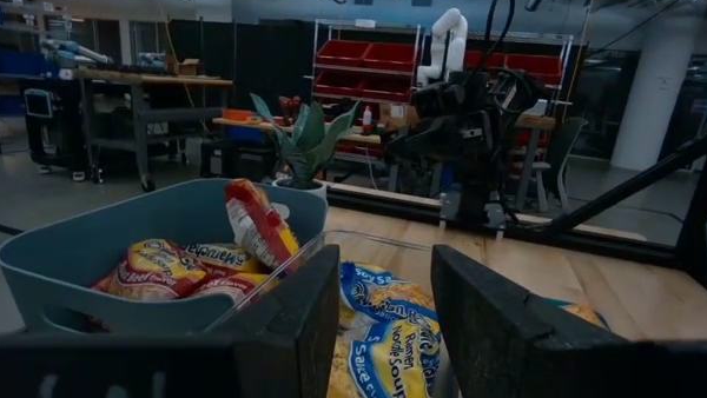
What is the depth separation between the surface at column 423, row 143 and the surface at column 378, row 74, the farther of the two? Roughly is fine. by 342 centimetres
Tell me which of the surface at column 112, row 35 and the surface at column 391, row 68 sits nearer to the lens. The surface at column 391, row 68, it seems.
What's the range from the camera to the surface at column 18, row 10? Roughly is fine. About 386 centimetres.
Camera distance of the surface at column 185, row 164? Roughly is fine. The surface at column 185, row 164 sits about 431 centimetres away.
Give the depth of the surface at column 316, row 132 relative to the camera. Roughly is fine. Looks like 63 centimetres.
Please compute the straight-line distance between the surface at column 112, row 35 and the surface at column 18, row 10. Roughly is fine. Straight line: 86 centimetres.
